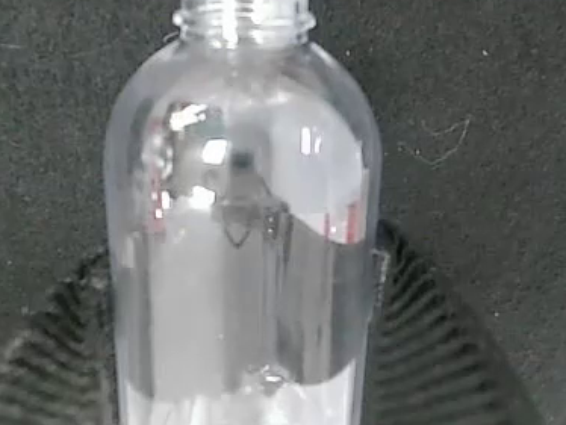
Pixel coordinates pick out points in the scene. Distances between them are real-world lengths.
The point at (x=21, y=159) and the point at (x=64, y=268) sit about 1.1 inches from each other.
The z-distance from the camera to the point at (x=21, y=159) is 5.9 inches.
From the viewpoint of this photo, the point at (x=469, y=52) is 6.0 inches away.
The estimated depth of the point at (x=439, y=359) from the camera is 3.9 inches.
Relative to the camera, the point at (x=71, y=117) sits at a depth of 5.8 inches.
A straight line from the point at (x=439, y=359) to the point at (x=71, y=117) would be 3.6 inches long.
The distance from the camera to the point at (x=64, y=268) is 6.4 inches.
